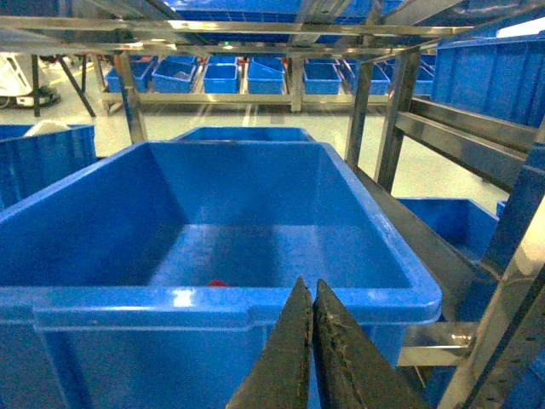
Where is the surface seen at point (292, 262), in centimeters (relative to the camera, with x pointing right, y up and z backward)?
(2.0, -8.3, -56.7)

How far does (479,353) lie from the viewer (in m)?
0.434

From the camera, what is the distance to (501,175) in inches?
20.16

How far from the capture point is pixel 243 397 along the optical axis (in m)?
0.060

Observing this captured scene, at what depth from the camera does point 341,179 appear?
0.437 meters

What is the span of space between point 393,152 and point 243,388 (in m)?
1.048

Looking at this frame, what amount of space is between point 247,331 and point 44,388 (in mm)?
148

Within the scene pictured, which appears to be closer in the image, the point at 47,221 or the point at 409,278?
the point at 409,278

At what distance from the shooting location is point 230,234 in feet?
2.145

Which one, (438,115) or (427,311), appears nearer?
(427,311)

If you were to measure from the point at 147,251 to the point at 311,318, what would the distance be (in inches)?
21.96

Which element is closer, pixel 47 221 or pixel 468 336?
pixel 47 221

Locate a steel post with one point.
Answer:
(502,316)

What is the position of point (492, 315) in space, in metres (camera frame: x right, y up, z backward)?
(0.253, -0.124, -0.405)

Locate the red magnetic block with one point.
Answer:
(219, 284)

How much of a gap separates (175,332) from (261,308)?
58 mm

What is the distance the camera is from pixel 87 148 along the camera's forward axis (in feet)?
3.249

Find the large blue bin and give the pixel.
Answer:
(214, 302)

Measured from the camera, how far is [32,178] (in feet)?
2.474

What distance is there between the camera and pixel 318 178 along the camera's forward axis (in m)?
0.641
